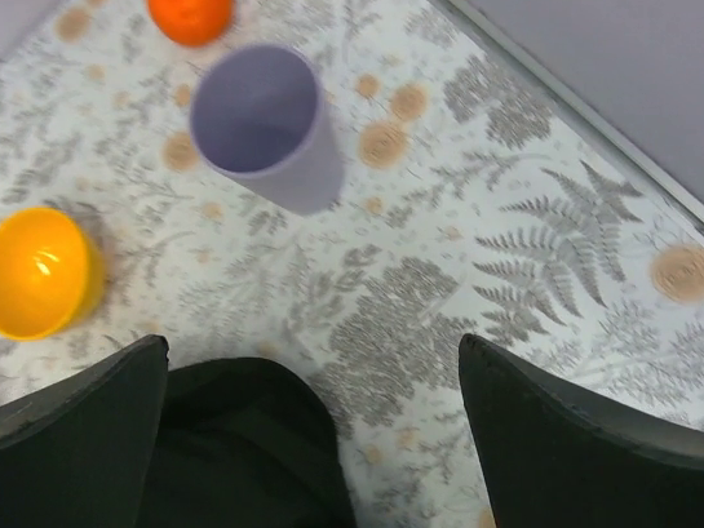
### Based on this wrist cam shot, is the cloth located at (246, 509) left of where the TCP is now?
Yes

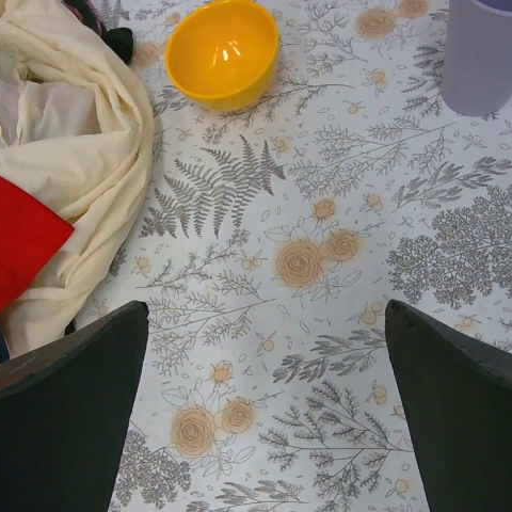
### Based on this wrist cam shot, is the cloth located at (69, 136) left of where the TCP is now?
Yes

